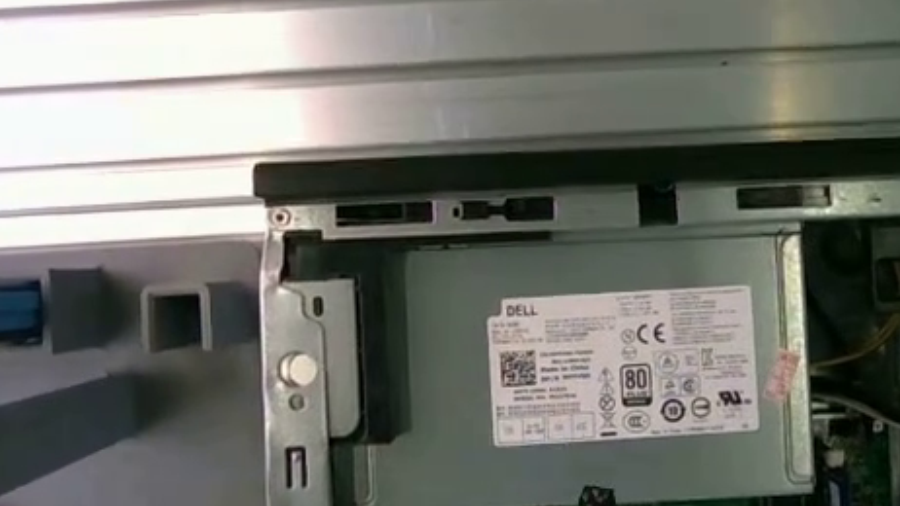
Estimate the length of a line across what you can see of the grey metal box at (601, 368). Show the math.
Real size ~ 11.4 cm
Edges: (409, 378), (802, 358)
Apparent size = sqrt((802 - 409)**2 + (378 - 358)**2) = 394 px
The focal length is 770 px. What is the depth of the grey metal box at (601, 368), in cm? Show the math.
Depth = focal length * real size / apparent size = 770 * 11.4 / 394 = 22.3 cm
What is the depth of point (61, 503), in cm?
36.6
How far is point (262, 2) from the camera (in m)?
0.382
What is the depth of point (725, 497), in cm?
22.3
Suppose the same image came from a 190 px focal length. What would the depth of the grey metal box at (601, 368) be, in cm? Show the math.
Depth = focal length * real size / apparent size = 190 * 11.4 / 394 = 5.5 cm
